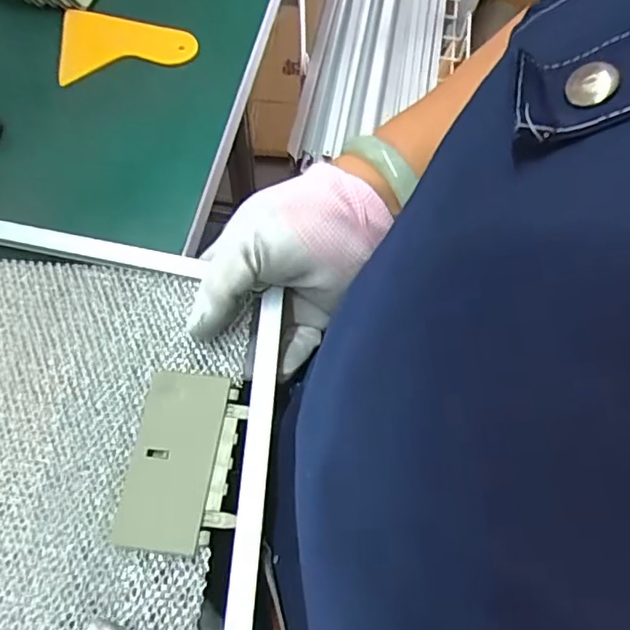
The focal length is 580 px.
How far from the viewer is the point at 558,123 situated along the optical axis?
160mm

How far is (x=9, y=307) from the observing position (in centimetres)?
32.4

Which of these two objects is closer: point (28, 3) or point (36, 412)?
point (36, 412)

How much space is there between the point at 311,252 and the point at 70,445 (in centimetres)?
15.6

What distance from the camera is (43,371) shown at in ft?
1.016

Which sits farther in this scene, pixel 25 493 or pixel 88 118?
pixel 88 118

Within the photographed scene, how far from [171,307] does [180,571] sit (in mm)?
135

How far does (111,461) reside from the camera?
28.9 centimetres

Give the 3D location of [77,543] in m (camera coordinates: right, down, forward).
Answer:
(-0.110, 0.106, 0.271)

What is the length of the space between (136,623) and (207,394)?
0.347 ft

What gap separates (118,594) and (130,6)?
49.2cm

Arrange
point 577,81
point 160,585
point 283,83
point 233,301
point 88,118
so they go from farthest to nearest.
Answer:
point 283,83 → point 88,118 → point 233,301 → point 160,585 → point 577,81

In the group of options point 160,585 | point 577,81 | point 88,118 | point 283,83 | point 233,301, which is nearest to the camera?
point 577,81

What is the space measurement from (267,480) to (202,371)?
6.6cm

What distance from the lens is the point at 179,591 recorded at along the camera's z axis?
26.1 cm

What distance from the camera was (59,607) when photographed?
0.259 meters

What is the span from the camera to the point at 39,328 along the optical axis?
1.051ft

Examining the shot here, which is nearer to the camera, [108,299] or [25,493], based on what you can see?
[25,493]

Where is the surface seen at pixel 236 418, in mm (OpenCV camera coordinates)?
(-40, 52, 293)

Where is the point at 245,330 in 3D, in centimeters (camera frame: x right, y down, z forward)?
(-3.8, 0.9, 31.7)

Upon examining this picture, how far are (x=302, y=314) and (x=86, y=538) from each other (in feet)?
0.514

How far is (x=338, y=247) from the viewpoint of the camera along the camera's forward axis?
0.298m

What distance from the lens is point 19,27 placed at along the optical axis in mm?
442
